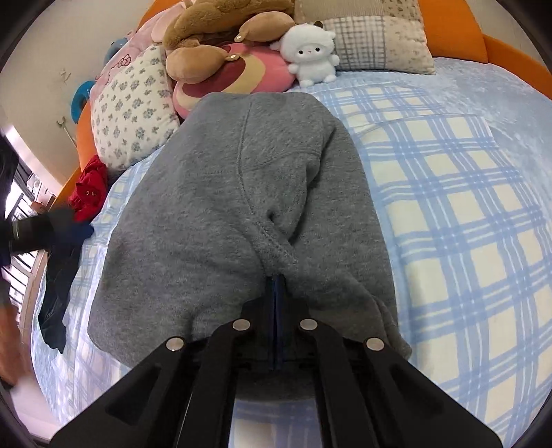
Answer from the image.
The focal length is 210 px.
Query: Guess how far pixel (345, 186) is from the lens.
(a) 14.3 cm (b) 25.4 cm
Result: a
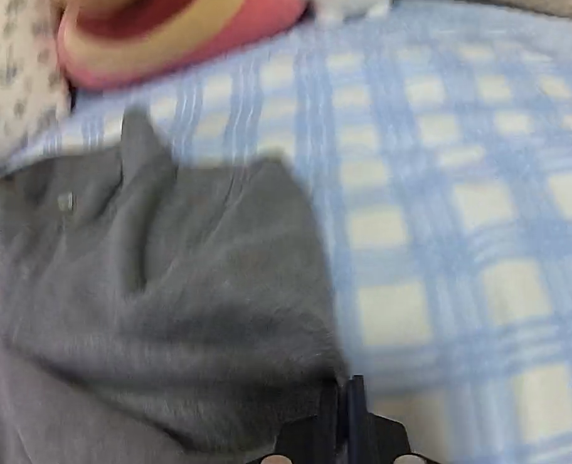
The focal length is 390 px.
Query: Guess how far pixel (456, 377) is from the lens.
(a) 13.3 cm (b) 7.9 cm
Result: a
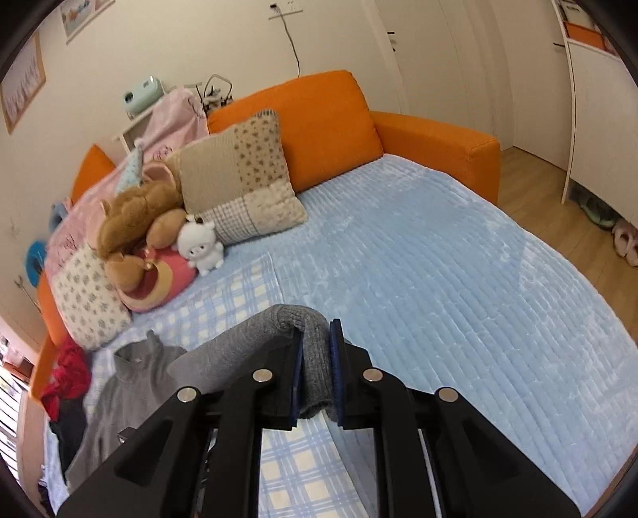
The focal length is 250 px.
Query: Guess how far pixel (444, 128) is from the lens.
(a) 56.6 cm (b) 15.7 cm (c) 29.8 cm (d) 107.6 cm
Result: a
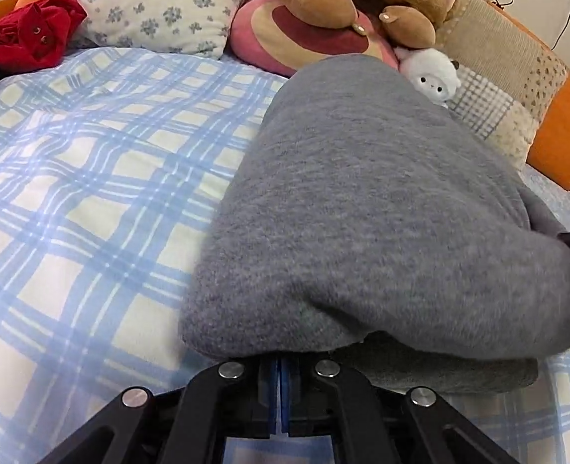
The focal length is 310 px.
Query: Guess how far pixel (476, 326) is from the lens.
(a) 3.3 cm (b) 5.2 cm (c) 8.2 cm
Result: c
